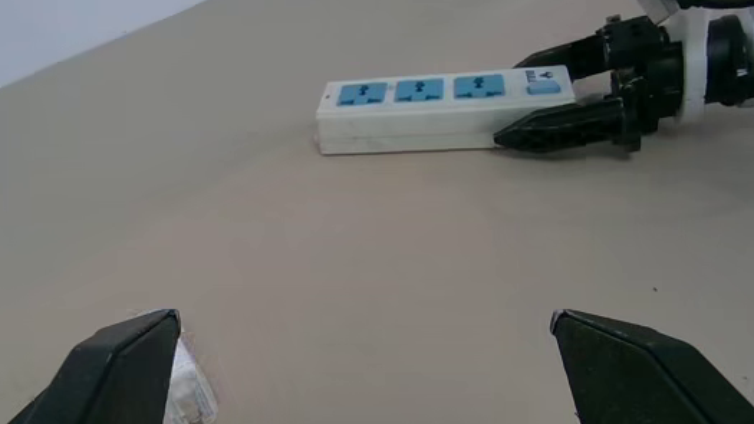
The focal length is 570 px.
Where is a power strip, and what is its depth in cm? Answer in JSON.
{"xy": [427, 112], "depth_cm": 38.5}
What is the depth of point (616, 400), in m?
0.082
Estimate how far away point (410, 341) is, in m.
0.284
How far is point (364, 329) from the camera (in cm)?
29.5
